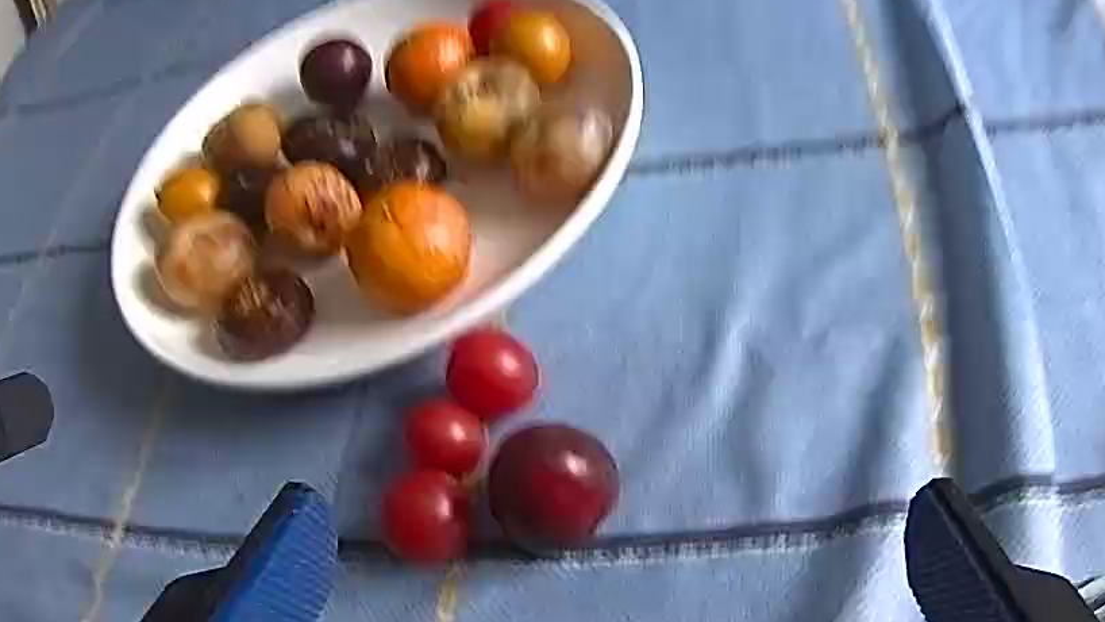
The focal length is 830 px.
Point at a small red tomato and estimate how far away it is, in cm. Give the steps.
Position in the image: (495, 375)
Edges: (453, 348), (529, 399)
Size in the image = √((529 - 453)² + (399 - 348)²) = 92 px
Real size ≈ 3.0 cm
Depth = focal length · real size / size in the image = 830 · 3.0 / 92 = 27.1 cm
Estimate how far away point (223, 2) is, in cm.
56.4
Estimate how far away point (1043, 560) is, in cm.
20.4
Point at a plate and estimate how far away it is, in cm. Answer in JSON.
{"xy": [345, 331], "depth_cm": 31.0}
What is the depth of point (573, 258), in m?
0.325
